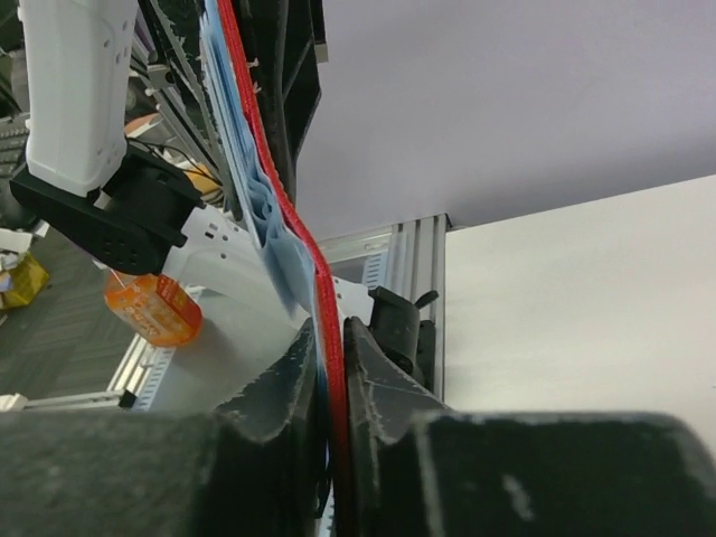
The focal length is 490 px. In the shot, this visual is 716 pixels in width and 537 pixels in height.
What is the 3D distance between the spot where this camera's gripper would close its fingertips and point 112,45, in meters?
0.265

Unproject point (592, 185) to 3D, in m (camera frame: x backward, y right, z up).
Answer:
(-0.703, 0.334, 0.119)

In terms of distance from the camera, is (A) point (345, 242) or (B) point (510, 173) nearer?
(B) point (510, 173)

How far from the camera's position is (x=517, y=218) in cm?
70.8

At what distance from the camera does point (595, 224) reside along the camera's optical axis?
0.641 meters

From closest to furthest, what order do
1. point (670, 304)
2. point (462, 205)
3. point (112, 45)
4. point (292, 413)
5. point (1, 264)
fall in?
point (292, 413) → point (112, 45) → point (670, 304) → point (462, 205) → point (1, 264)

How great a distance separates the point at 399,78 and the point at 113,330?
7.539 ft

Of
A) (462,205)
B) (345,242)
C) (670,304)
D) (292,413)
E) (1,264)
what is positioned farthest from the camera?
(1,264)

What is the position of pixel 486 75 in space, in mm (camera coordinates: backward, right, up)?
(-608, 159, 240)

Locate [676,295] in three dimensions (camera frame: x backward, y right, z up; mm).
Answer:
(-530, 341, -29)

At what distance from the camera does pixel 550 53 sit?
1.901 ft

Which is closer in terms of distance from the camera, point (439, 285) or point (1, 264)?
point (439, 285)

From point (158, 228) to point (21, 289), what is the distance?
3328 mm

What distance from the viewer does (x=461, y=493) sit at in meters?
0.034

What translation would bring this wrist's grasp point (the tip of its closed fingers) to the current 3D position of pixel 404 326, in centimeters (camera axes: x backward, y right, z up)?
(-33.7, 5.4, -4.0)

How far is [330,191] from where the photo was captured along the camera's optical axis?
78.0 centimetres

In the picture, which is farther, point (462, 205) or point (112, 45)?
point (462, 205)

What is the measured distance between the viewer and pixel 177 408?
712mm

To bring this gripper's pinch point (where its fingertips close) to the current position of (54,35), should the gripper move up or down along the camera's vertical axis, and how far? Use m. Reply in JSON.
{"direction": "up", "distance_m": 0.159}

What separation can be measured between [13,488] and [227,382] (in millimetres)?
718

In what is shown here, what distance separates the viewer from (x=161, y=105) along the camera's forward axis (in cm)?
66.6

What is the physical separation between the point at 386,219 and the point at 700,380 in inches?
18.81

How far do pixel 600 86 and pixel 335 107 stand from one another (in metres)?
0.335

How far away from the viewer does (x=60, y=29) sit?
0.281 metres

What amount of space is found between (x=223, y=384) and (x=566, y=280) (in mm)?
495

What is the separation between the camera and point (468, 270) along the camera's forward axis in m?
0.675

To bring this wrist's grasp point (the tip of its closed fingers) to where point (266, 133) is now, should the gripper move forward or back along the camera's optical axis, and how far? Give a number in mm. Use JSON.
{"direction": "forward", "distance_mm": 20}
